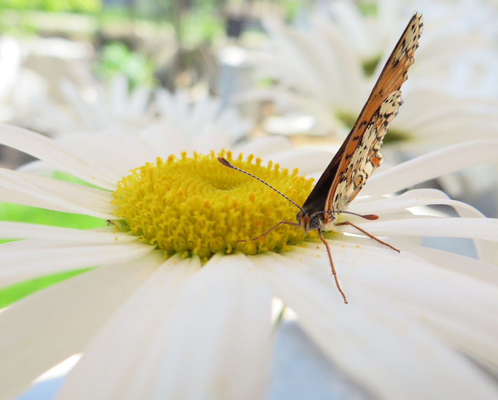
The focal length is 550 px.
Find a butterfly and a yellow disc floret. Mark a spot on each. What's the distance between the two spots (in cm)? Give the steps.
Butterfly: pixel (355, 149), depth ≈ 5.1 cm
Yellow disc floret: pixel (211, 204), depth ≈ 5.3 cm
Difference across the image ≈ 1.5 cm
Depth difference = 5.3 − 5.1 = 0.2 cm
Total distance = √(difference across the image² + depth difference²) = √(1.5² + 0.2²) = 1.5 cm
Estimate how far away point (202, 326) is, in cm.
3.7
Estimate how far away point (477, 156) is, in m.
0.056
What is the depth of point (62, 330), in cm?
4.3
